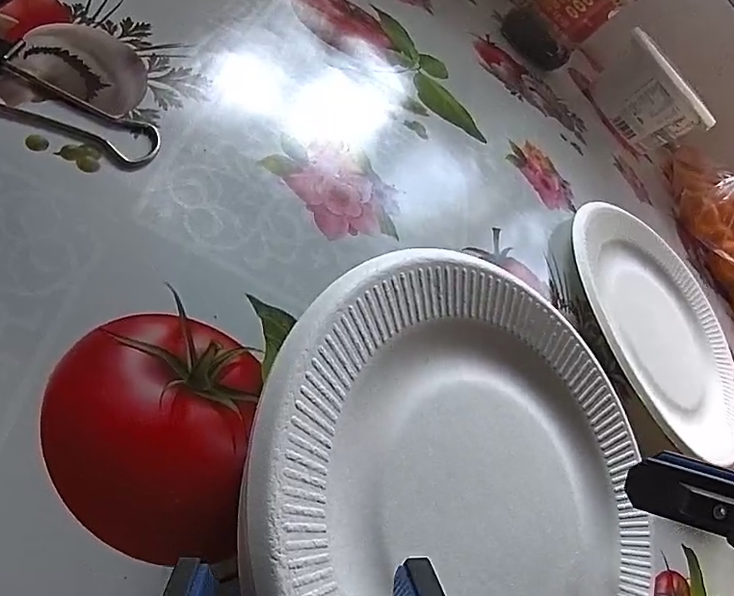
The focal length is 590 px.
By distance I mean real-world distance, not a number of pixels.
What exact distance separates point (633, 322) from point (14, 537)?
324mm

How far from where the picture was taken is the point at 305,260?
197mm

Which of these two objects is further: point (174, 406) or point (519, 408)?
point (519, 408)

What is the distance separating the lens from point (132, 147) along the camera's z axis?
180mm

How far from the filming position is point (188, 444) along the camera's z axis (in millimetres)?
141

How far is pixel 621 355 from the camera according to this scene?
0.878ft

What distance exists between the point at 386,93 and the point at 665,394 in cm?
21.9

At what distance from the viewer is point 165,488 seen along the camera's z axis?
0.13 m

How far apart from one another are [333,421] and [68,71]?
0.504ft

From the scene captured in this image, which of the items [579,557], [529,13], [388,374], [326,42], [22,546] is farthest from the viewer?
[529,13]

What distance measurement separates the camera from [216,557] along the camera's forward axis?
0.425 feet

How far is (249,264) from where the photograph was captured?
7.18 inches

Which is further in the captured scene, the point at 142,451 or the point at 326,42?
the point at 326,42

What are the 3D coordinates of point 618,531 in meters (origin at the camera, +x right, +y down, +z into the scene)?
(0.100, 0.084, 0.201)

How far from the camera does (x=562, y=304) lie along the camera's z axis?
0.28 m

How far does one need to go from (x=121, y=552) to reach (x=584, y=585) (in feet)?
0.52

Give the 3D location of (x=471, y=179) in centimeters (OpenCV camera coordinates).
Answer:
(5.2, -6.0, 29.0)

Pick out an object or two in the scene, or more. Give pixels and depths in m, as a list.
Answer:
- binder clip (33, 98): 0.168 m
